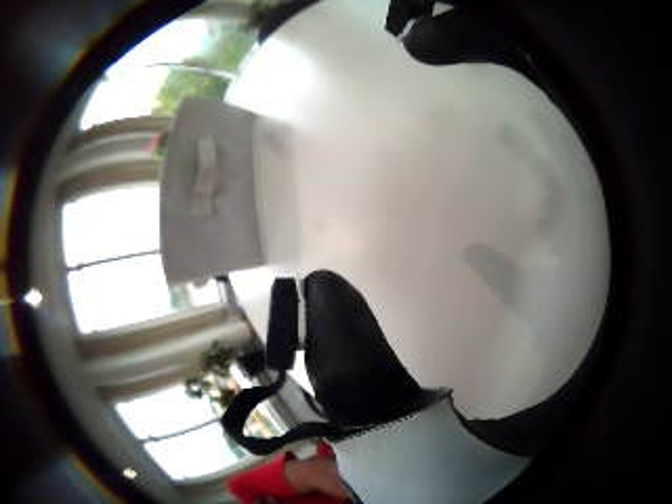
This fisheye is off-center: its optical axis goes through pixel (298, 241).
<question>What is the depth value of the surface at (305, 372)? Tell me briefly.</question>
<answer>20.4 centimetres, roughly.</answer>
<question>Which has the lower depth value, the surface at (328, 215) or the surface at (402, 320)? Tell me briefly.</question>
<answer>The surface at (402, 320) is closer to the camera.</answer>
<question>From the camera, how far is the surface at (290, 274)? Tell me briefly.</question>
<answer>About 20.5 centimetres.</answer>
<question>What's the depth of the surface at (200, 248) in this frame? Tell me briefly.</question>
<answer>19.4 centimetres, roughly.</answer>
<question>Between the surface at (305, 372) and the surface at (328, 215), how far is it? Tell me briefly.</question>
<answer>About 23.2 centimetres, straight-line.</answer>
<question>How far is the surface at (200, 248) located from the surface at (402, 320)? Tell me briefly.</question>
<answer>My estimate is 23.4 centimetres.</answer>
